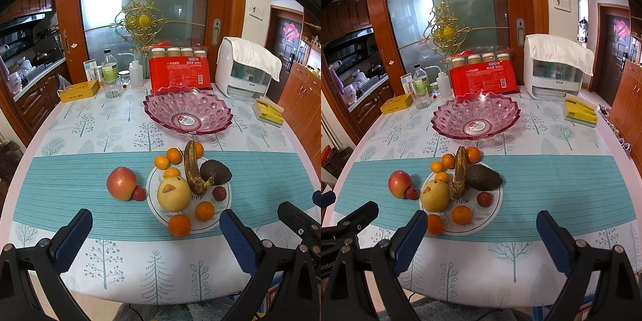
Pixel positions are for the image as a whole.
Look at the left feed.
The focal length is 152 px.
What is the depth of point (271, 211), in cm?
29.4
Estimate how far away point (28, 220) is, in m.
0.28
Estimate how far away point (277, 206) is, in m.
0.30
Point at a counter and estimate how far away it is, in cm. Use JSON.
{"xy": [106, 267], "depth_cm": 24.1}
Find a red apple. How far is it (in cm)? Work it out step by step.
Position in the image: (121, 183)
Endpoints: (113, 197), (129, 169)
Span in the image = √((129 − 113)² + (197 − 169)²) = 32 px
Real span ≈ 6.6 cm
Distance = focal length × real span / span in the image = 152 × 6.6 / 32 = 31.3 cm
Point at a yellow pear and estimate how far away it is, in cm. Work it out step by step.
Position in the image: (174, 194)
Endpoints: (173, 176), (174, 212)
Span in the image = √((174 − 173)² + (212 − 176)²) = 36 px
Real span ≈ 6.9 cm
Distance = focal length × real span / span in the image = 152 × 6.9 / 36 = 29.1 cm
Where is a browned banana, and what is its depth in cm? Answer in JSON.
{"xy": [192, 170], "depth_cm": 33.2}
